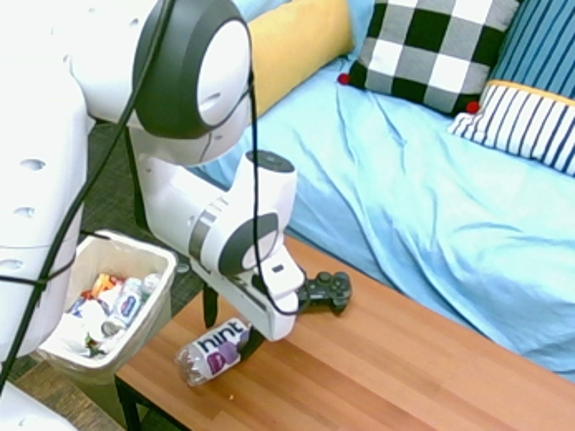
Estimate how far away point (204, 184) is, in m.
0.824
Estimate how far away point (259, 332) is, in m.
0.965
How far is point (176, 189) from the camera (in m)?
0.810
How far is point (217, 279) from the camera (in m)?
0.992
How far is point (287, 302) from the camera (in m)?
0.906
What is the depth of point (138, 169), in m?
0.763
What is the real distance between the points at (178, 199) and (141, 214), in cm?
5.6
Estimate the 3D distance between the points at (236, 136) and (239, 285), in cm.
38.7
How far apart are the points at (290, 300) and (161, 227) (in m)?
0.220
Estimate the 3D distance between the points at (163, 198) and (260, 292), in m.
0.204
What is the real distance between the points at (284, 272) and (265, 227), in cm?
12.4
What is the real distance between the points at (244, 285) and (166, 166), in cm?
26.0
